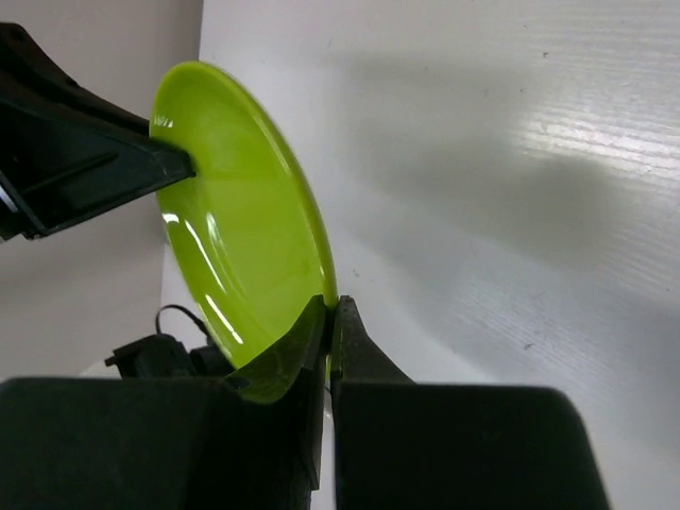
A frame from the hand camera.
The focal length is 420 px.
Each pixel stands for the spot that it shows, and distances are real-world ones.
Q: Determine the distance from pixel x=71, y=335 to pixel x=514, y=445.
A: 80.9 cm
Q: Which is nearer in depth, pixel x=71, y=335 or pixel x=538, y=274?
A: pixel x=538, y=274
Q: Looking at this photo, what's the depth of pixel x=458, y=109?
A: 28.9 cm
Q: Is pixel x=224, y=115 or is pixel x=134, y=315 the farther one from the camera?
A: pixel x=134, y=315
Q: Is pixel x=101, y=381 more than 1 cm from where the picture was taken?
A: yes
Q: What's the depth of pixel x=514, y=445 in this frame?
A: 3.0 cm
